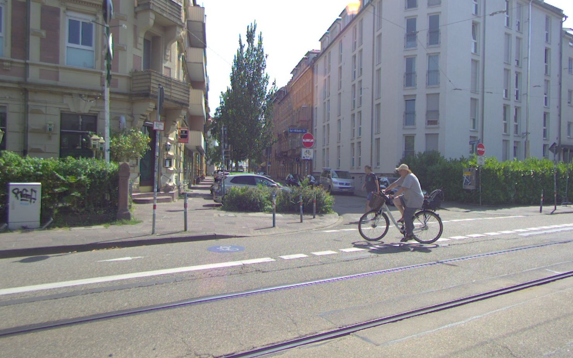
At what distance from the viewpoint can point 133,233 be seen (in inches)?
331

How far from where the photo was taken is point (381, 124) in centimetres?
2986

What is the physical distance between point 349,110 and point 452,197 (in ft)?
56.6

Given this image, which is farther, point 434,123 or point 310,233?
point 434,123

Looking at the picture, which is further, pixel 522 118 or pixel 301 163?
pixel 301 163

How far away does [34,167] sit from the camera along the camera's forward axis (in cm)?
907

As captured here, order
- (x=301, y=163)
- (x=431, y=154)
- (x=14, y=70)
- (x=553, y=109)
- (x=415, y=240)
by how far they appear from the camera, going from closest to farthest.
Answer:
(x=415, y=240) → (x=14, y=70) → (x=431, y=154) → (x=553, y=109) → (x=301, y=163)

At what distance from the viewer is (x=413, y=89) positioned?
89.1ft

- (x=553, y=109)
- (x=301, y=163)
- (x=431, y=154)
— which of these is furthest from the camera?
(x=301, y=163)

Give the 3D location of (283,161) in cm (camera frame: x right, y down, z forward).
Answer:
(-59, -323, 7089)

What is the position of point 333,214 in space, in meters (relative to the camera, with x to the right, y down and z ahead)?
(1.73, 1.24, 14.17)

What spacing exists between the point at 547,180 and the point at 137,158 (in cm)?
2214

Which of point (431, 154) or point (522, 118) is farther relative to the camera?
point (522, 118)

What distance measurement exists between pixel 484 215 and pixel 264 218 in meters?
8.38

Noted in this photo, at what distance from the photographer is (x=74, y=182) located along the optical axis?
9.45 m

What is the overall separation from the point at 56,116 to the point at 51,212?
679 centimetres

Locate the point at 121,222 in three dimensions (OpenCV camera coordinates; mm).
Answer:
(-4275, 1089, 9790)

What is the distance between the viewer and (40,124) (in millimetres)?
13823

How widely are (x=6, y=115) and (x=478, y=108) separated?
28.9 metres

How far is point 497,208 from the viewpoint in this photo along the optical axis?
17.2 meters

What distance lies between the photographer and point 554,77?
34.8m

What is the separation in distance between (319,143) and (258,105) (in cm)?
2020

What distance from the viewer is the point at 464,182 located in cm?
2006
